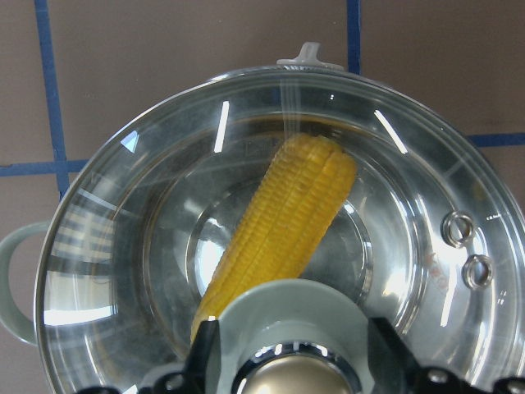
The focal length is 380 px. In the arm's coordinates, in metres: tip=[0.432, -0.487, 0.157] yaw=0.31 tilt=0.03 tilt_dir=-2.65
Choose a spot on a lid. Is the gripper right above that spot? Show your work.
Lid: at (422, 245)
Spot straight below the gripper: (293, 336)
Error right in the picture: about 0.088 m
Error up in the picture: about 0.016 m
Picture right, in the arm's axes = (cos(yaw), sin(yaw)) = (cos(0.31), sin(0.31)) = (0.952, 0.305)
Picture up, in the arm's axes = (-sin(yaw), cos(yaw)) = (-0.305, 0.952)
Move = error right * picture right + error up * picture up = 0.088 * (0.952, 0.305) + 0.016 * (-0.305, 0.952) = (0.079, 0.042) m
Target = tip + move = (0.432, -0.487) + (0.079, 0.042) = (0.511, -0.445) m
Length of the move = sqrt(0.079^2 + 0.042^2) = 0.089 m
Lined up (within 0.02 m)? 0.089 >= 0.02, so no
